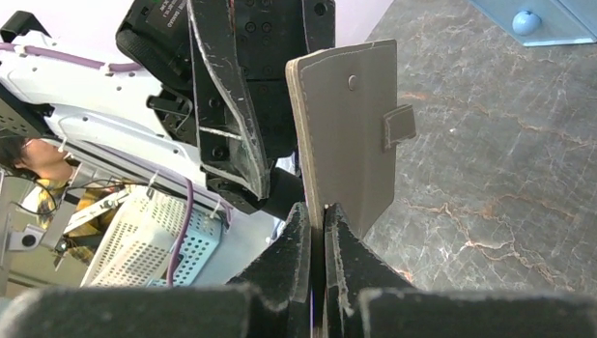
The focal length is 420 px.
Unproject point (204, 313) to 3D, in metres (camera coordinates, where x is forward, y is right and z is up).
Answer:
(0.034, -0.007, -0.011)

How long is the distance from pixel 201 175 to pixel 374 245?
228mm

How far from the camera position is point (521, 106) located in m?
0.320

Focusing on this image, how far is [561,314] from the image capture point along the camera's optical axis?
3.2cm

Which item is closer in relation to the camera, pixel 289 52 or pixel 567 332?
pixel 567 332

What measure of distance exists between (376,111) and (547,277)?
16.6 cm

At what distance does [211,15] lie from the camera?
23.1 centimetres

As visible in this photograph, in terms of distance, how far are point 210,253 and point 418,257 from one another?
619 mm

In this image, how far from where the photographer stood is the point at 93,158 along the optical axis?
81.5cm

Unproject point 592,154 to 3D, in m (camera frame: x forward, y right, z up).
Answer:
(0.249, 0.184, 0.009)

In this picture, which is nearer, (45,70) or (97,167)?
(45,70)

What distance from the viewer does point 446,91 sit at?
422 mm

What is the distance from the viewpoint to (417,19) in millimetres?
560

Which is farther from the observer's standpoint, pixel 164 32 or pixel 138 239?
pixel 138 239

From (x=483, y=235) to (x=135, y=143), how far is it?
0.392 m

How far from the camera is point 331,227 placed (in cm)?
11.5

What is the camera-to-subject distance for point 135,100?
1.320ft

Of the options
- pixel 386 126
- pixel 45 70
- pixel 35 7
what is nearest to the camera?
pixel 386 126

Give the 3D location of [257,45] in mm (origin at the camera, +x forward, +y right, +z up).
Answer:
(256, -25, 75)

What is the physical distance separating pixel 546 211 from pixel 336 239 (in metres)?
0.215

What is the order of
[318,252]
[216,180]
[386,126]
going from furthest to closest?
[216,180], [386,126], [318,252]

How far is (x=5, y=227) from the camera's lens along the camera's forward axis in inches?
30.45

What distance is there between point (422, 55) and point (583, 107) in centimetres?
25.6
